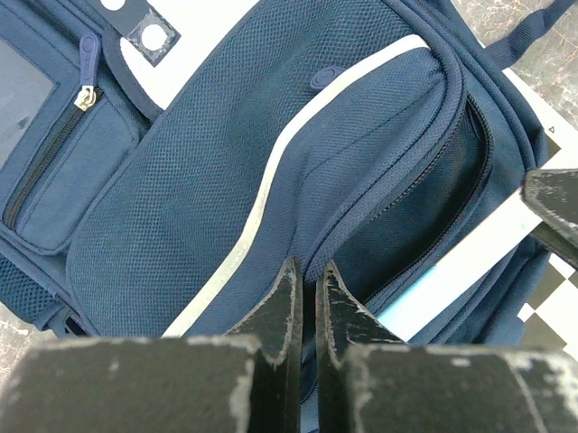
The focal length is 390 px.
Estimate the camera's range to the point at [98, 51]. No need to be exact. ~23 centimetres
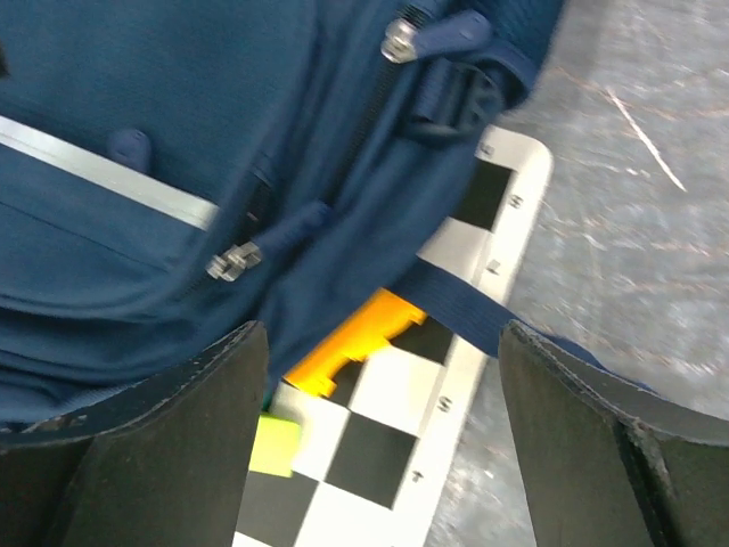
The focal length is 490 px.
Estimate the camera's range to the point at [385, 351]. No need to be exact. ~25 centimetres
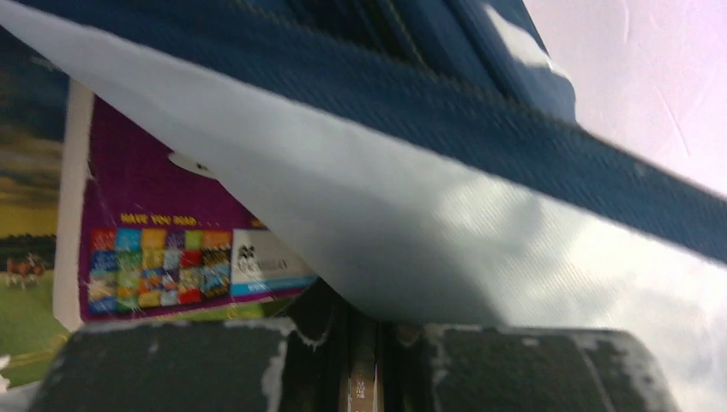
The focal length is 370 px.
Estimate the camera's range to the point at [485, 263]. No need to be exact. ~8 centimetres
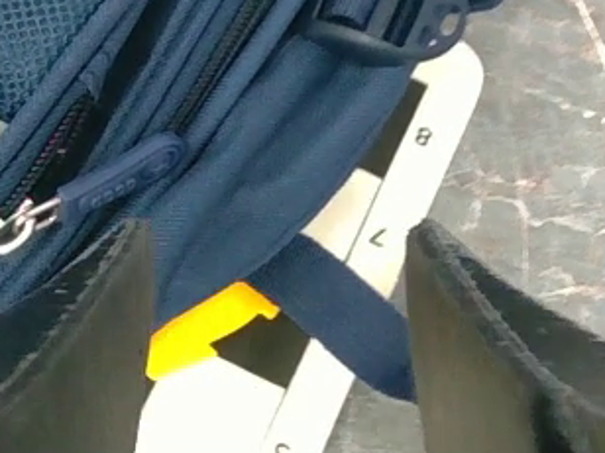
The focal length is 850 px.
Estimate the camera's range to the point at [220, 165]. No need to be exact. ~19 centimetres
